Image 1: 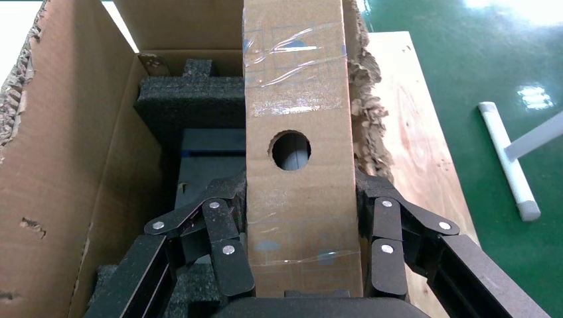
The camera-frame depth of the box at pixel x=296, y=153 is 14.3 cm.
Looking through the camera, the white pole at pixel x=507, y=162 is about 127.3 cm away.
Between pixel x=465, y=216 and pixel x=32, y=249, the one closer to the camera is pixel x=32, y=249.
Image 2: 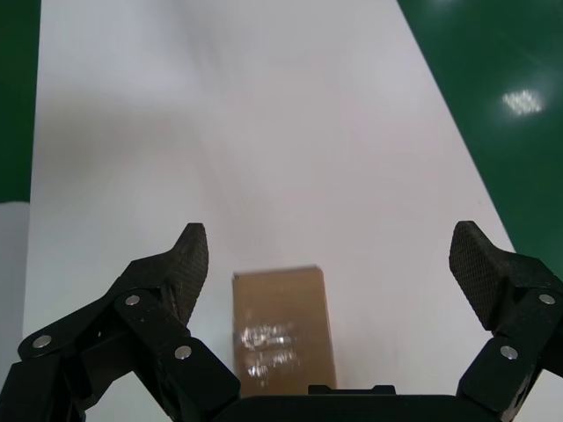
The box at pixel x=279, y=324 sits 20.2 cm from the camera.
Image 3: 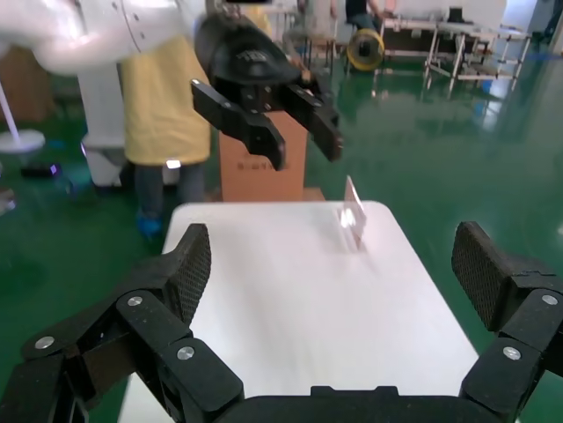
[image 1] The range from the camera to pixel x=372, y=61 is 24.9 cm.
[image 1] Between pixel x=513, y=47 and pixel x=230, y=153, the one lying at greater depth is pixel x=513, y=47.
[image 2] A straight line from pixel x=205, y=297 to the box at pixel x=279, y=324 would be 27.8 cm long.
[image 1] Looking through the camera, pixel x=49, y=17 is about 27.4 cm away.
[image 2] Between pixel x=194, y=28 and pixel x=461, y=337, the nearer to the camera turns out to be pixel x=461, y=337.
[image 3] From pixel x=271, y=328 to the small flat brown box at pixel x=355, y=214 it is 32.5 cm.
